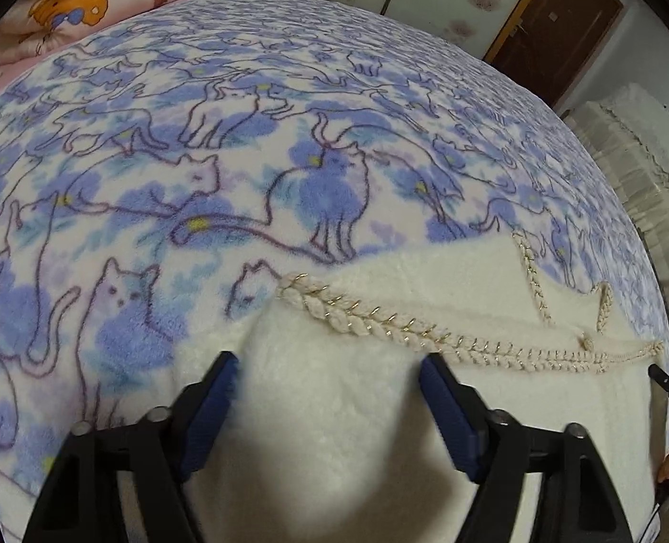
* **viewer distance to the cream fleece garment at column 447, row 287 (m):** 0.155
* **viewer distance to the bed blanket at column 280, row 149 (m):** 0.195
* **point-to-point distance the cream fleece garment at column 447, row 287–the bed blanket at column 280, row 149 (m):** 0.145
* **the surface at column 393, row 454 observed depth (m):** 0.100
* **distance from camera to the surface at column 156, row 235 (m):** 0.137
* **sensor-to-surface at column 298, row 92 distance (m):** 0.249
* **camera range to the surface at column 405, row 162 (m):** 0.234
